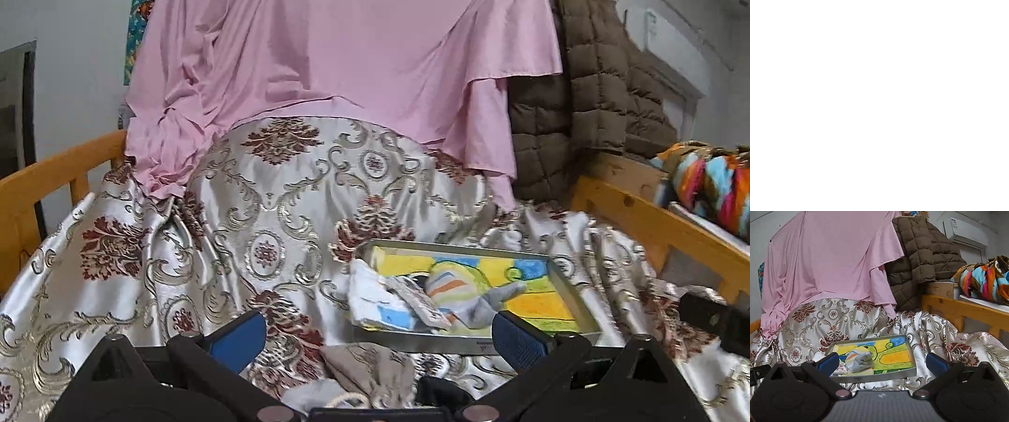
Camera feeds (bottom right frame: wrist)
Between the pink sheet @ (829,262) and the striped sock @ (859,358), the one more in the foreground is the striped sock.
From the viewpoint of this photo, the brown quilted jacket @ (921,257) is 65 cm away.
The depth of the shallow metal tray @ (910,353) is 49 cm.
